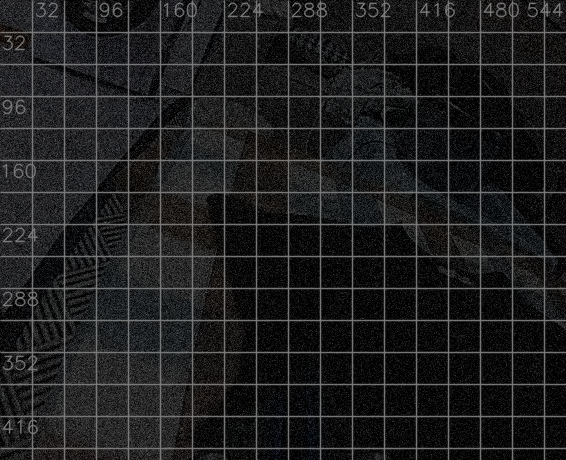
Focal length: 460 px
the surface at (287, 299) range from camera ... 1.3 feet
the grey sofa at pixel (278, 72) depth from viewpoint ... 5.8 feet
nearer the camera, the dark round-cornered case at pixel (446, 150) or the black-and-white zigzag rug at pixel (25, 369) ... the black-and-white zigzag rug
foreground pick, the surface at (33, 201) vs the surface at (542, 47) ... the surface at (33, 201)
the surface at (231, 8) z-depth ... 5.4 feet
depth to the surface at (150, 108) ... 6.7 feet
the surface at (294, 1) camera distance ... 7.4 feet
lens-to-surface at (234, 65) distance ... 5.8 feet
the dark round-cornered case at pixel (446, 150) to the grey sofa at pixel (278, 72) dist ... 2.7 feet
